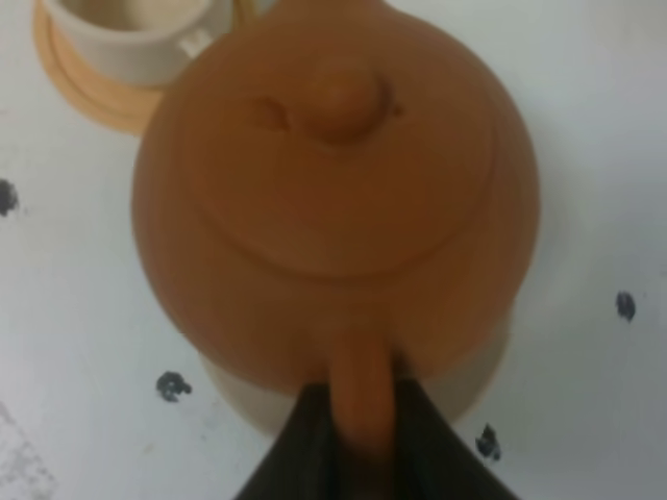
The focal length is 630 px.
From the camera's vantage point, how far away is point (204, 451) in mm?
205

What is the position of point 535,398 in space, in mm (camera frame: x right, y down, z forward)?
(71, 51, 222)

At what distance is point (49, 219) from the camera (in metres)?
0.207

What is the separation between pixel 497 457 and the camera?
218 mm

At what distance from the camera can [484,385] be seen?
0.208 metres

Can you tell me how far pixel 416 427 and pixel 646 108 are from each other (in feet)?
0.653

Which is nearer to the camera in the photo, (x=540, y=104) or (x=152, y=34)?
(x=152, y=34)

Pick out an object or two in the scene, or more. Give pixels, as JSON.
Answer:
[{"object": "thin loop handle", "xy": [360, 395]}, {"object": "squat reddish-brown clay teapot", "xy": [335, 199]}, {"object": "knobbed lid", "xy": [339, 104]}]

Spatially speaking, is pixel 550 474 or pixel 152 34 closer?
pixel 152 34

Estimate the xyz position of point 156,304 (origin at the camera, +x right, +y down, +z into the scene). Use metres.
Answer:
(-0.058, 0.017, 0.209)

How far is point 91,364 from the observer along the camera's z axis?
0.203 m

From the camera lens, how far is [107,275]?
0.208 metres

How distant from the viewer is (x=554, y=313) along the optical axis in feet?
0.745

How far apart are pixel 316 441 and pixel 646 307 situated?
183 mm

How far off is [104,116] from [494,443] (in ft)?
0.567

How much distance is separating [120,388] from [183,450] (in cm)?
2.9

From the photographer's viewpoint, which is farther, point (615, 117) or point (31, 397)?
point (615, 117)

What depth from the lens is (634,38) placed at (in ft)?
0.805
